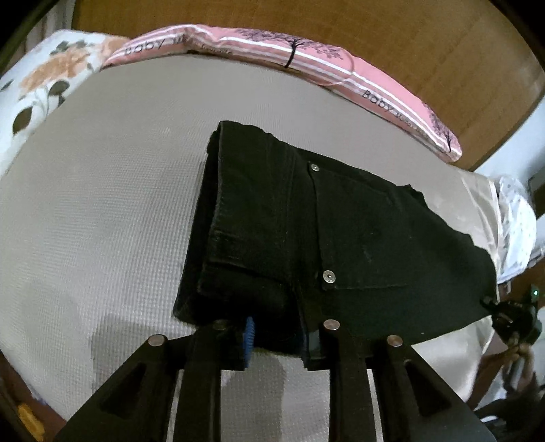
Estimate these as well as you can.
what is distance of the pale grey waffle-textured mat at (102,211) to the camera
Answer in centimeters. Answer: About 13.6 centimetres.
Which is closer to where the photo was taken from, the pants at (341,231) or the pink striped cushion at (341,71)? Answer: The pants.
Can you measure the pants at (341,231) to the pink striped cushion at (341,71)? Answer in centimeters. Answer: About 41.5 centimetres.
Compare the depth of point (161,69) and point (365,256). Which is farther? Answer: Point (161,69).
How far does the camera sit from point (199,75)? Answer in centimeters. Answer: About 27.8 centimetres.
Say how much deeper point (254,122) sits than point (324,214). Answer in centimeters. Answer: About 8.4 centimetres.
